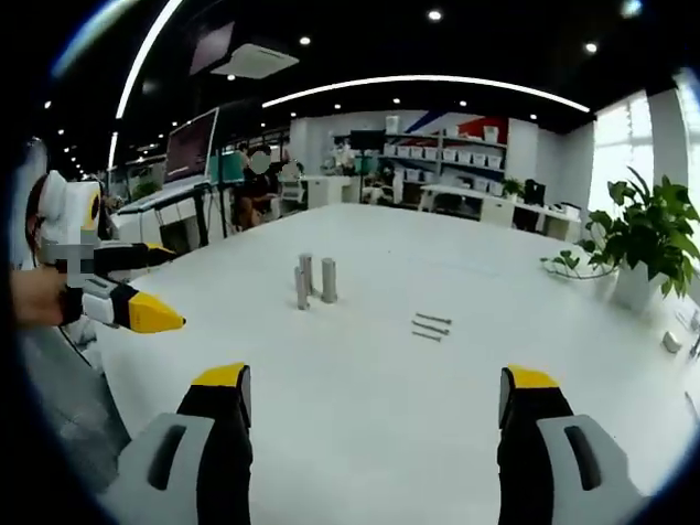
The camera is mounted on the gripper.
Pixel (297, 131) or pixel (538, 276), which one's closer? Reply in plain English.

The closer one is pixel (538, 276).

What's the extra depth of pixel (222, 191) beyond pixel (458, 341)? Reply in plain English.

That's about 1.389 meters.

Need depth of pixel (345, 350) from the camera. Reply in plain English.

Estimated at 0.257 meters.

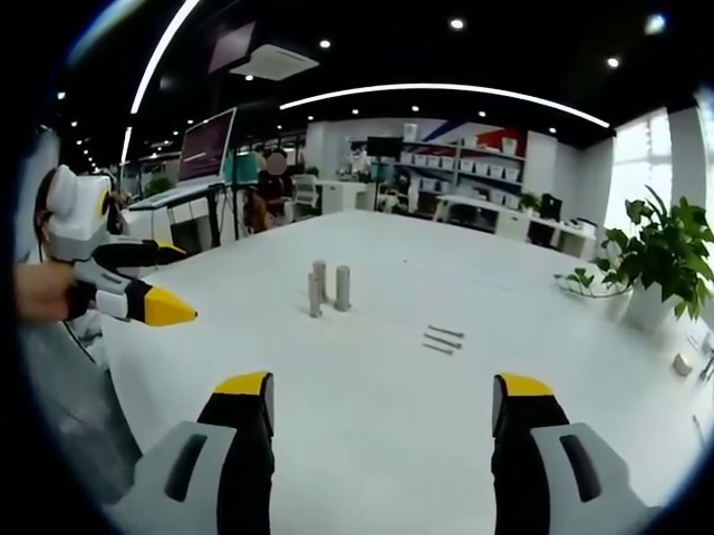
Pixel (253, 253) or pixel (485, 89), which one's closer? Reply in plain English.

The closer one is pixel (253, 253).

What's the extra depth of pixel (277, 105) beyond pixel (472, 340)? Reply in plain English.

That's about 1.171 meters.

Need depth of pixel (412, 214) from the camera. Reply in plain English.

Estimated at 4.743 meters.

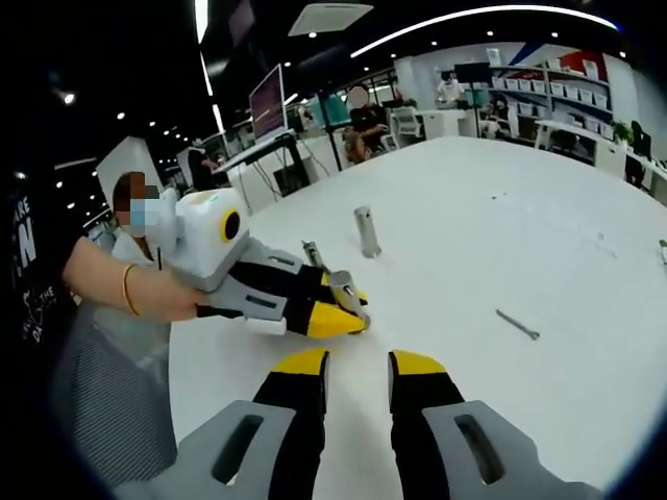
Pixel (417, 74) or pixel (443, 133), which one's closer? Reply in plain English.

The closer one is pixel (443, 133).

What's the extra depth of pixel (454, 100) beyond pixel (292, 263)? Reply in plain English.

That's about 3.019 meters.

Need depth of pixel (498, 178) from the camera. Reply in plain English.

Estimated at 0.395 meters.

